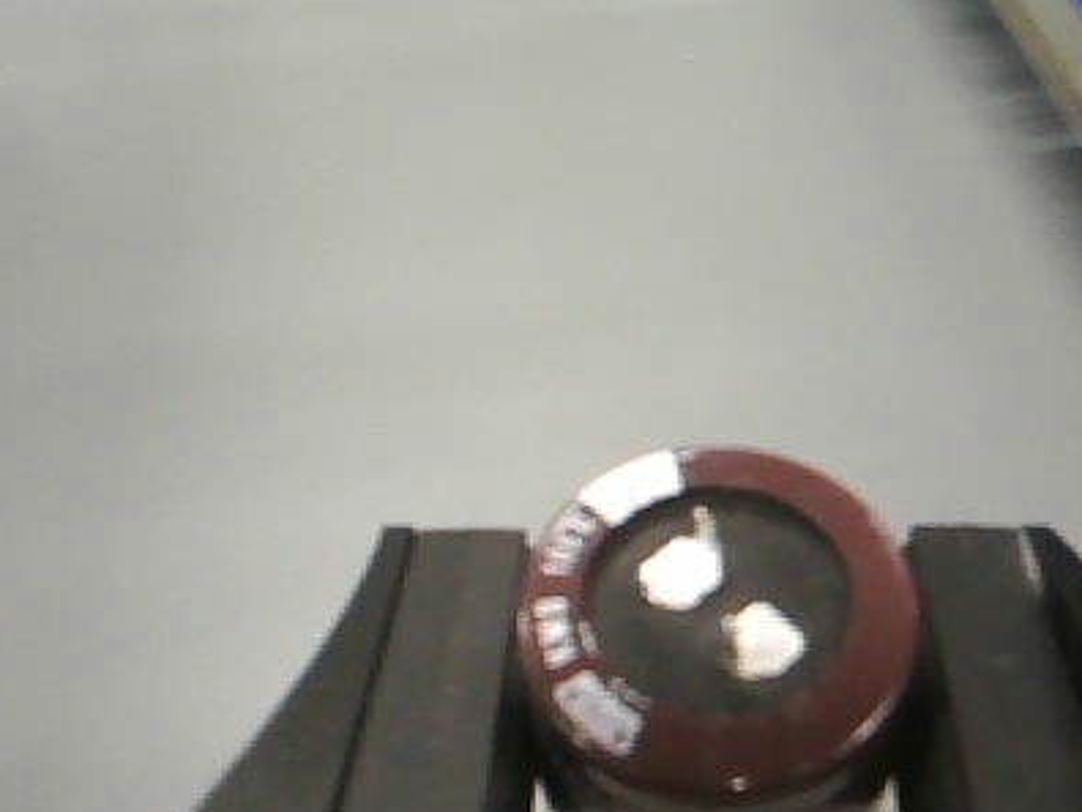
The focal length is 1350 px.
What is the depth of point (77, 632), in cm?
129.3
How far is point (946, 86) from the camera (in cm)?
193.4
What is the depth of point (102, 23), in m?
2.022
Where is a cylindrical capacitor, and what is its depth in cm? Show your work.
Position in the image: (719, 605)
Edge pixels: (534, 704), (897, 704)
Span in pixels = 897 − 534 = 363 px
Real span ≈ 3.0 cm
Distance = focal length × real span / span in pixels = 1350 × 3.0 / 363 = 11.2 cm
